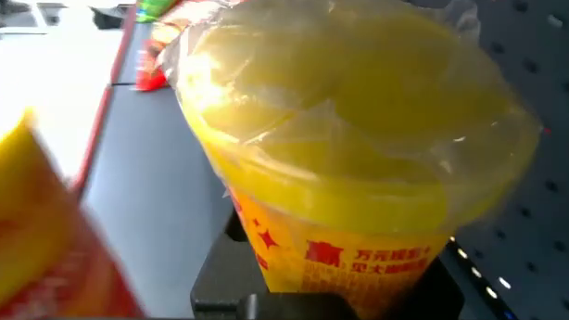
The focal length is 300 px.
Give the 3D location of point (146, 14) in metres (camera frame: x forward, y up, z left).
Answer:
(0.635, 0.306, 0.290)

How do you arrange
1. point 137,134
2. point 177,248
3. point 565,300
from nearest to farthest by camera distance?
point 565,300
point 177,248
point 137,134

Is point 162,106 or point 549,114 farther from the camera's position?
point 162,106

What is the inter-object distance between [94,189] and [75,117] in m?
0.156

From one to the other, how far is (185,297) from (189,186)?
111 millimetres

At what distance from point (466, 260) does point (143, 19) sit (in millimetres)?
685

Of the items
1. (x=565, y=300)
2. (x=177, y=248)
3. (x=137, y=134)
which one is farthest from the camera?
(x=137, y=134)

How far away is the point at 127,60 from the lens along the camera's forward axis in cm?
49.6

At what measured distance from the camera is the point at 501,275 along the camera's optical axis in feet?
0.686

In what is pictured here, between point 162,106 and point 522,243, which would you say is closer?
point 522,243

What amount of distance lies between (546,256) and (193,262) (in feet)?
0.810

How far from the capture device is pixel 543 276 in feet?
0.608

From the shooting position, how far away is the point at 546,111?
179 millimetres

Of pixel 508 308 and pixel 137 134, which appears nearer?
pixel 508 308

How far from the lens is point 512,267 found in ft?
0.664

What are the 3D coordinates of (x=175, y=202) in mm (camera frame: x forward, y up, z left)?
(295, -42, 106)

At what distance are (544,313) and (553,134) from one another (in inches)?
4.32

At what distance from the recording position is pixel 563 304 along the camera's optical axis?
177 millimetres

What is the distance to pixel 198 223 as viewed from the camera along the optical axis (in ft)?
0.921

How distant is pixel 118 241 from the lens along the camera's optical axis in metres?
0.262

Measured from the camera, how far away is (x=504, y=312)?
20.9 centimetres

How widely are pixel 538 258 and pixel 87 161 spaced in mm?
406

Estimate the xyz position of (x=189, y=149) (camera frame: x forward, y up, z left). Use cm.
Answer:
(34.6, 1.2, 10.8)
